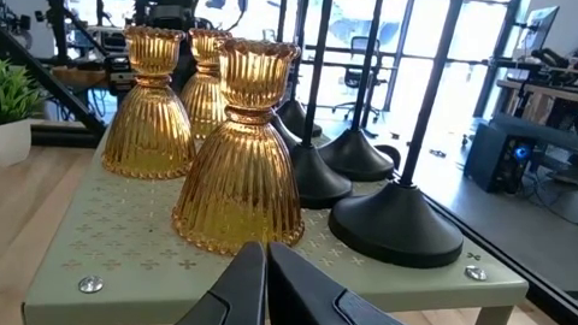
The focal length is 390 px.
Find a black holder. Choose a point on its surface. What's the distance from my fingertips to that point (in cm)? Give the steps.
Where the fingertips would meet: at (272, 262), depth ≈ 10.9 cm
Black holder: at (351, 155), depth ≈ 29.3 cm
Forward = object depth − fingertip depth = 29.3 − 10.9 = 18.4 cm
Right of the fingertips ≈ 7.6 cm
Down from the fingertips ≈ -4.8 cm
Total distance = √(forward² + right² + down²) = √(18.4² + 7.6² + (-4.8)²) = 20.5 cm
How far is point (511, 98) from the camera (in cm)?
357.5
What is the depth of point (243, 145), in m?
0.181
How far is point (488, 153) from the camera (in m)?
3.295
